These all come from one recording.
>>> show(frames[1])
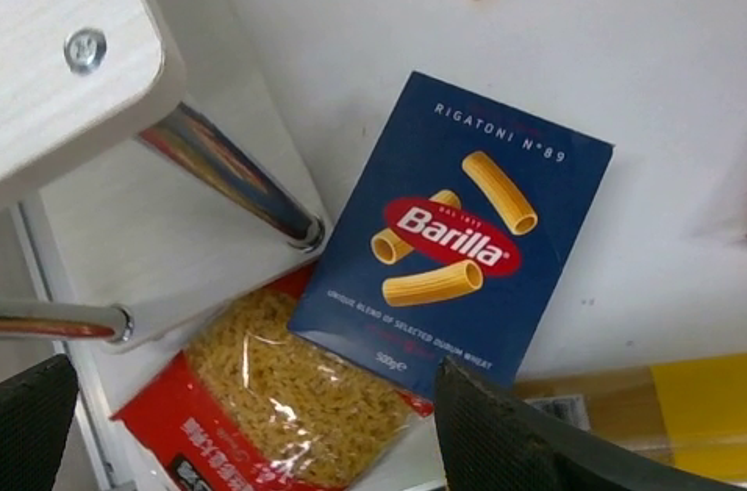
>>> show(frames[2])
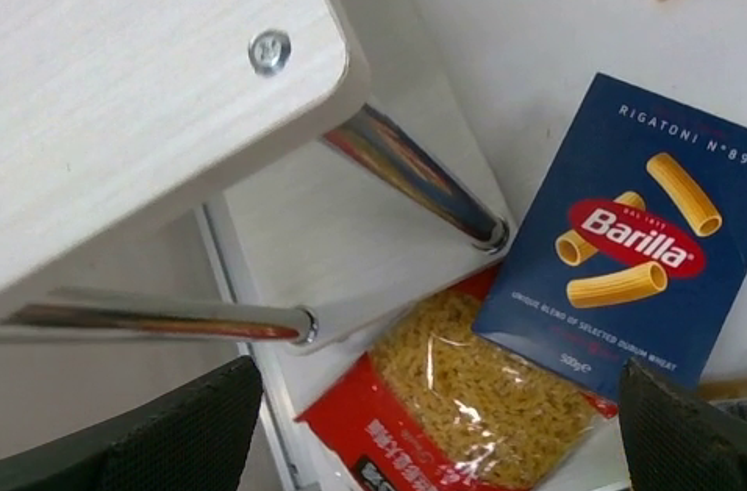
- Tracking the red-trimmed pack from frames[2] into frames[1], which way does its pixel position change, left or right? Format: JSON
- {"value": "left"}
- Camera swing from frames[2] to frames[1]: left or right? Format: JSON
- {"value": "right"}
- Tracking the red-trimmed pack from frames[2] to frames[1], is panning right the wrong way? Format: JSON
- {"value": "yes"}
